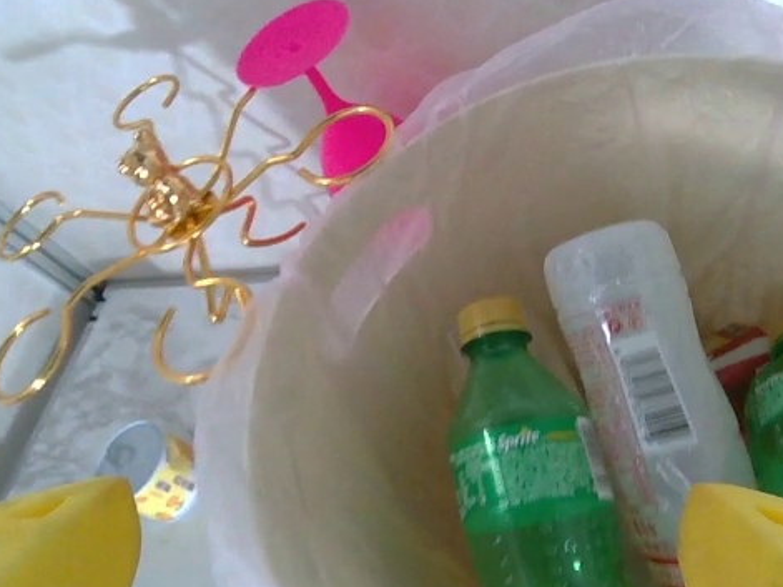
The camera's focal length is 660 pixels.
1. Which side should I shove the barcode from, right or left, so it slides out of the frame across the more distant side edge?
Right
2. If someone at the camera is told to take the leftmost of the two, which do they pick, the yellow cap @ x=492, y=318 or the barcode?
The yellow cap
